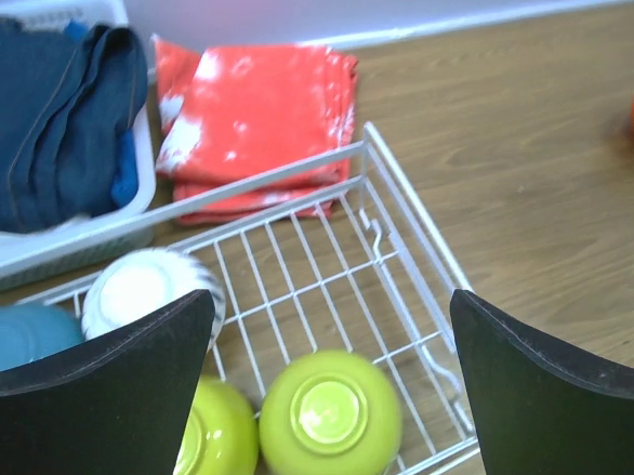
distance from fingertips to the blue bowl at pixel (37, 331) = 291 millimeters
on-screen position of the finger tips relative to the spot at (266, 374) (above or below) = above
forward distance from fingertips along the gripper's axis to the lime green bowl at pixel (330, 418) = 11 millimeters
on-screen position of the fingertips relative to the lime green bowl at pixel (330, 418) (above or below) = above
